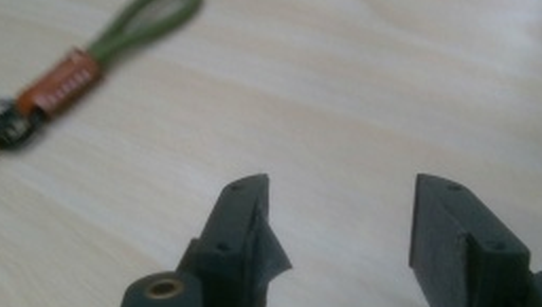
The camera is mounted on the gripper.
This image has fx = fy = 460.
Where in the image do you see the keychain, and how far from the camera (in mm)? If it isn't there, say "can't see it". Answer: (53, 89), 220 millimetres
